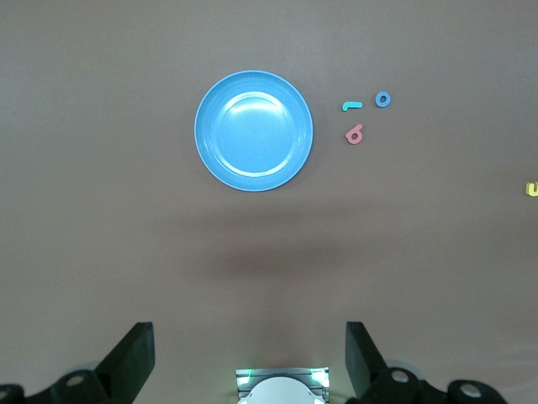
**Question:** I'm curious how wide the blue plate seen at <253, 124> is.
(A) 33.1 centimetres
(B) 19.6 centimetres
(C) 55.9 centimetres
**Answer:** B

